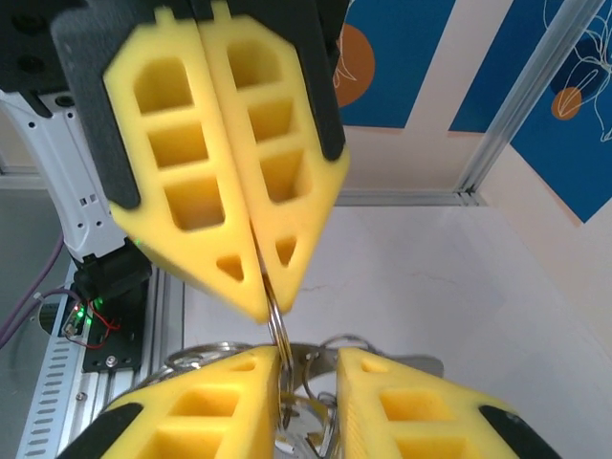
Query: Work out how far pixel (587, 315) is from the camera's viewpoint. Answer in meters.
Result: 0.674 metres
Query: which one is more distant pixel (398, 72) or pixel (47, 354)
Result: Pixel (398, 72)
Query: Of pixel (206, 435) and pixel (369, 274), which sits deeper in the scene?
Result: Pixel (369, 274)
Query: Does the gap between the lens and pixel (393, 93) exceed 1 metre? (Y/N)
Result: N
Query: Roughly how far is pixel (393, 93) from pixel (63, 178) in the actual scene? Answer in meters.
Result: 0.589 metres
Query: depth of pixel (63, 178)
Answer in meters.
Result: 0.376 metres
